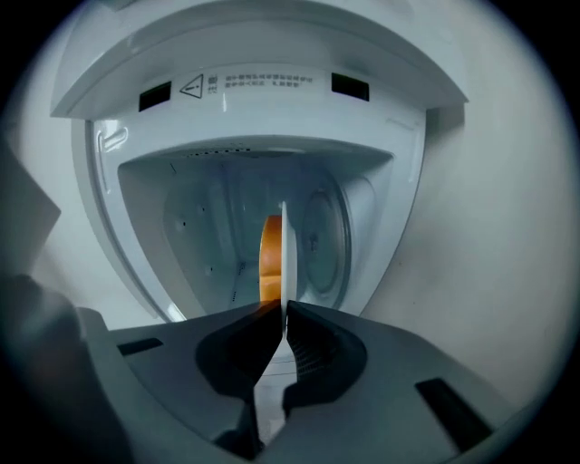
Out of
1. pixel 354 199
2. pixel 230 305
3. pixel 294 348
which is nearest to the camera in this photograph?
pixel 294 348

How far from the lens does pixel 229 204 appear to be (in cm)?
29.7

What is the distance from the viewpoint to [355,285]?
5.31 inches

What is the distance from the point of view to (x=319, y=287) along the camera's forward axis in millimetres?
228

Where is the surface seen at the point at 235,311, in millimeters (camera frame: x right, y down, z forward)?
(-36, 51, 78)

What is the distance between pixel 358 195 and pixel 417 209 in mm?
59

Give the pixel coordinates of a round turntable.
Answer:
[322,246]

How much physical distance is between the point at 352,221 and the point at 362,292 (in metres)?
0.081

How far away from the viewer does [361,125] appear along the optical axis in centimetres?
6.1

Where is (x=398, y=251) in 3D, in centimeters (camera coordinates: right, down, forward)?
(11.4, 2.1, 12.3)

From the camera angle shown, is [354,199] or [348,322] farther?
[354,199]

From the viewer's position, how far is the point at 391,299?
125 mm

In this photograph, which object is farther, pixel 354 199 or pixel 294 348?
pixel 354 199

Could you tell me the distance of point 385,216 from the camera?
0.096 m

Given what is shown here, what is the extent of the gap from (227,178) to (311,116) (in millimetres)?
268

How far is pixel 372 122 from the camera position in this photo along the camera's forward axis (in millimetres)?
59

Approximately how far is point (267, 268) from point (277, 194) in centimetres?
24.2

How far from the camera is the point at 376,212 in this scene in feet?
0.327

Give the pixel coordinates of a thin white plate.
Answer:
(285,262)
